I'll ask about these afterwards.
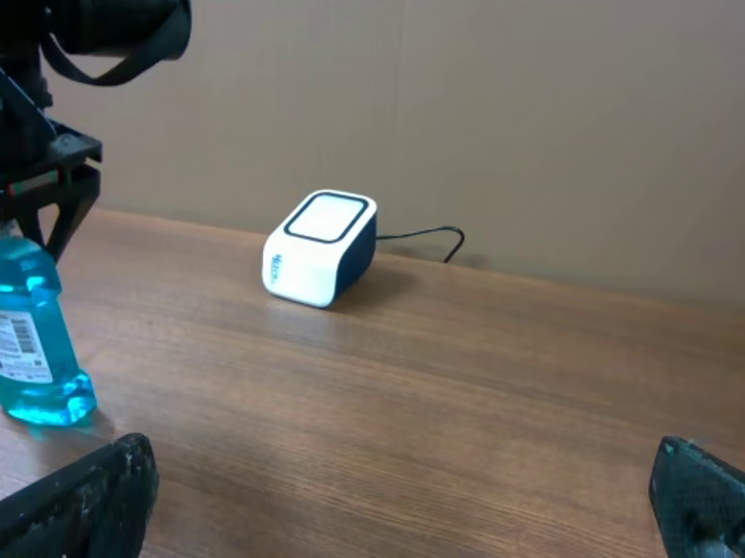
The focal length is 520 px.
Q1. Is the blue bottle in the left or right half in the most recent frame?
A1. Left

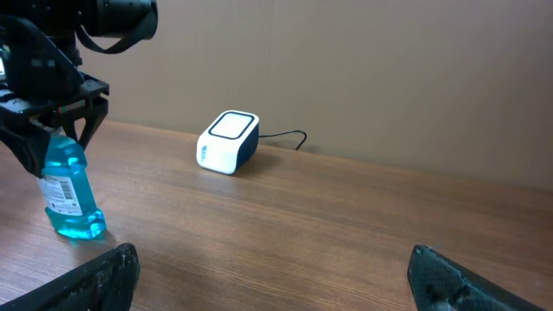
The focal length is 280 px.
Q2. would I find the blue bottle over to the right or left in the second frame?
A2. Left

